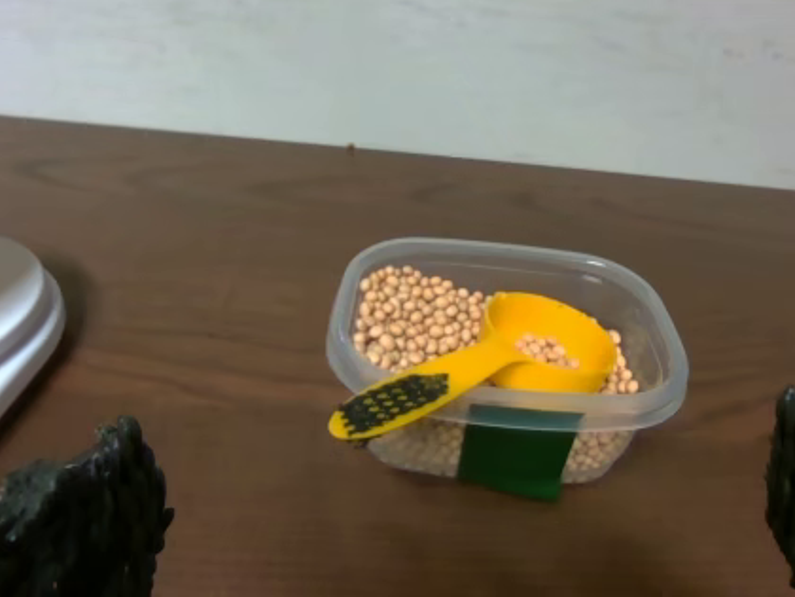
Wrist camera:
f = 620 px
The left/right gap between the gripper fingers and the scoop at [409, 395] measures 0.013 m to the left.
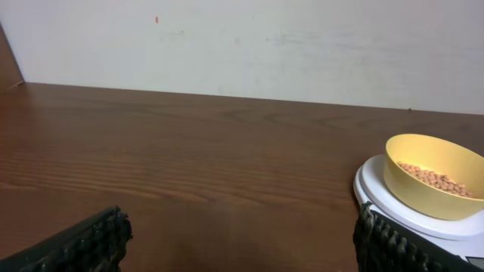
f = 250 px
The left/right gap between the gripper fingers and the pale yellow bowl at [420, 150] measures 0.237 m to the right.
